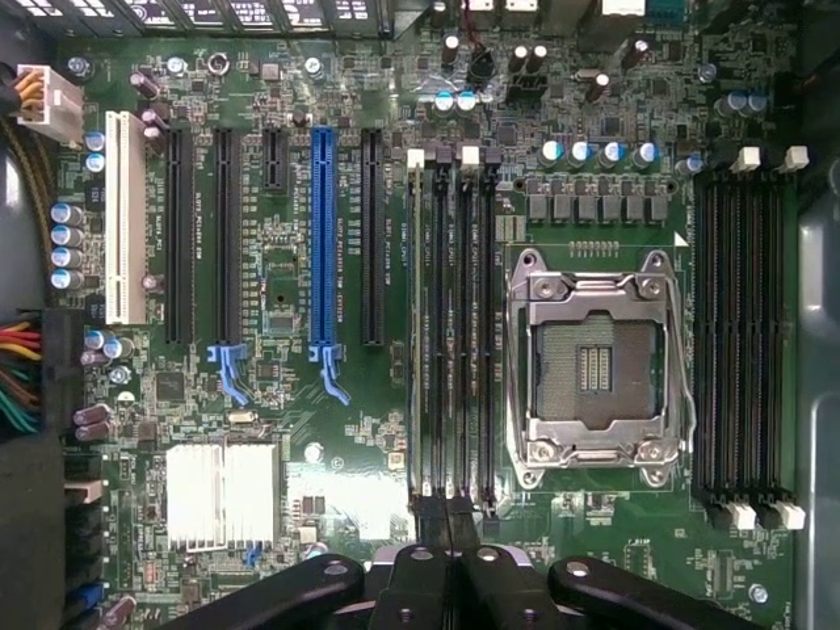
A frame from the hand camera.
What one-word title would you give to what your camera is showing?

Motherboard

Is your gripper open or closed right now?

My gripper is closed, with its fingertips together.

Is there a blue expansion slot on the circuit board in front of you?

Yes, there is a blue expansion slot on the board.

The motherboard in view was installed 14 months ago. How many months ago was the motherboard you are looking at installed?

It was installed 14 months ago.

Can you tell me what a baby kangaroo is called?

A baby kangaroo is called a joey.

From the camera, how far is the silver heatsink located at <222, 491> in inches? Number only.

8.4

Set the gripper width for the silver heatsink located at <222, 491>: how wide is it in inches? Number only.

1.7

